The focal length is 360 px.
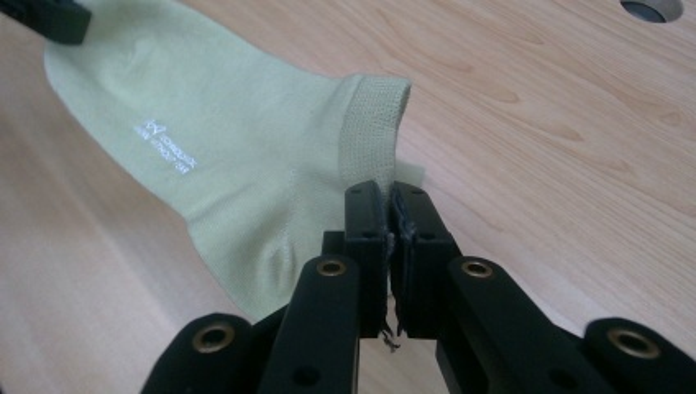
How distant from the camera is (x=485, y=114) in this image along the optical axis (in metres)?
0.256

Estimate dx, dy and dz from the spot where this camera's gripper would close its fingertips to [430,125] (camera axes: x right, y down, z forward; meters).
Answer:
(0.051, -0.060, 0.140)

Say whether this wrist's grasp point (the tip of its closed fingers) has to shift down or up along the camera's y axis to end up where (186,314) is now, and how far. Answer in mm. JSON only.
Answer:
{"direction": "down", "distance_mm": 58}

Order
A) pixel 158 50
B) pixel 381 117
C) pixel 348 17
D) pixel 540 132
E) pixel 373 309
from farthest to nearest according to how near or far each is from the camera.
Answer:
pixel 348 17, pixel 540 132, pixel 158 50, pixel 381 117, pixel 373 309

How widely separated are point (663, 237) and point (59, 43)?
340 mm

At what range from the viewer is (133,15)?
6.50 inches

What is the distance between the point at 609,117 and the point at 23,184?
0.410 metres

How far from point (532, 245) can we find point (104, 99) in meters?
0.234

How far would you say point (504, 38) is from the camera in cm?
28.6

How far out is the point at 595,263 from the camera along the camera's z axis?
0.684 feet

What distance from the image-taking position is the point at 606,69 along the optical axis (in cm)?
27.0

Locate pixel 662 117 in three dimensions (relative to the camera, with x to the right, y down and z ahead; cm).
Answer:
(22.4, -5.7, 25.0)

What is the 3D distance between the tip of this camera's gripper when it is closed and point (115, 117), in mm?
115

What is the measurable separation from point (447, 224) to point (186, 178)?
6.15 inches

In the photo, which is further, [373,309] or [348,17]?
[348,17]

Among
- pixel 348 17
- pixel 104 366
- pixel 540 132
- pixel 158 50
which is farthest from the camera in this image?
pixel 348 17

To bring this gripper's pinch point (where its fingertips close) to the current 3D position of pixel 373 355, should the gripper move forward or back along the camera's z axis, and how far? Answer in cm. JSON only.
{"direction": "forward", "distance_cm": 7.9}

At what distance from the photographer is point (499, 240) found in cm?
21.6

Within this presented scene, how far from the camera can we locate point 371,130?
0.346ft

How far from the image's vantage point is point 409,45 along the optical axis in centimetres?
28.6

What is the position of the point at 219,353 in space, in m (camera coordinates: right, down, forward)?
(-0.020, 0.024, 0.055)

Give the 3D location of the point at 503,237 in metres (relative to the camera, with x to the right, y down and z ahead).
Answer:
(0.095, 0.024, 0.217)

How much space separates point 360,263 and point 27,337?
23.0 centimetres

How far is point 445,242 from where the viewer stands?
75 millimetres

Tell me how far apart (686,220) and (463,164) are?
0.138m

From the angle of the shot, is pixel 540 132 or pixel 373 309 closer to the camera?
pixel 373 309

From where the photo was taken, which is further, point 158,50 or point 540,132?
point 540,132
